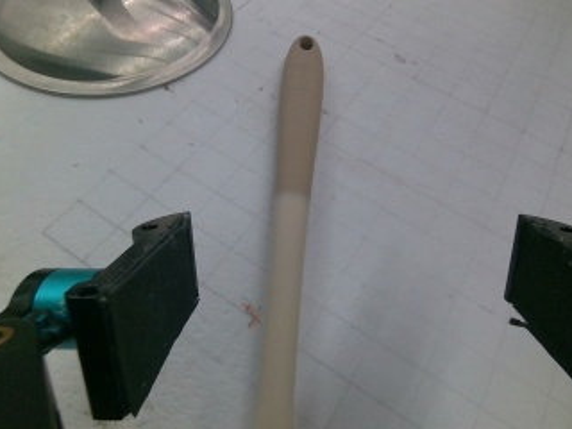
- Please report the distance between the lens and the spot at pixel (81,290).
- 6.6cm.
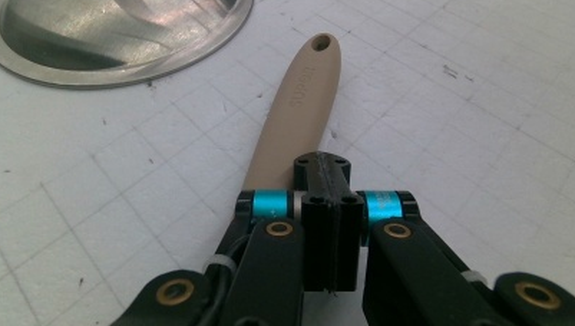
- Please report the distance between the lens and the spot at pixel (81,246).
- 10.4cm.
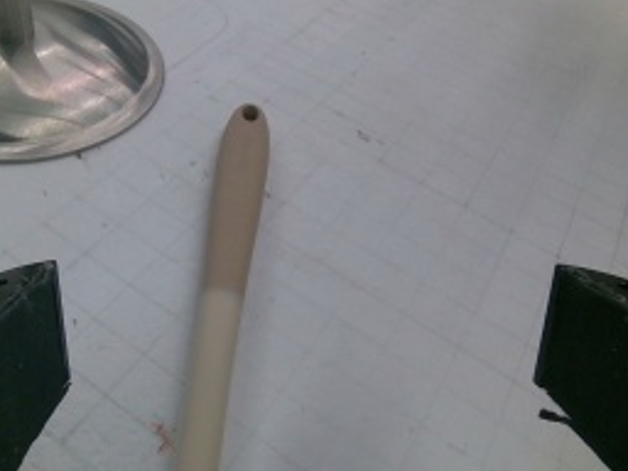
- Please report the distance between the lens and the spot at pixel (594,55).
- 41.9cm.
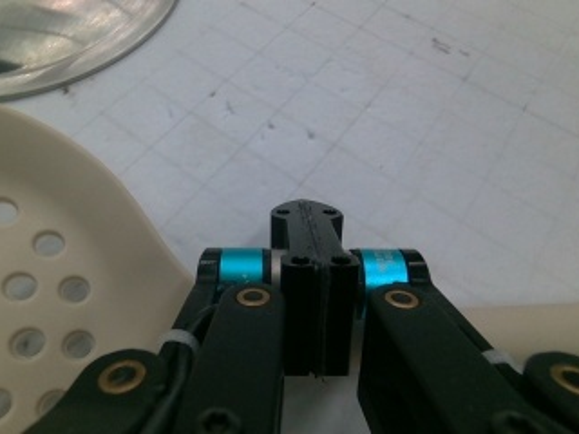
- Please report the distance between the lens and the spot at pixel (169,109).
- 13.5cm.
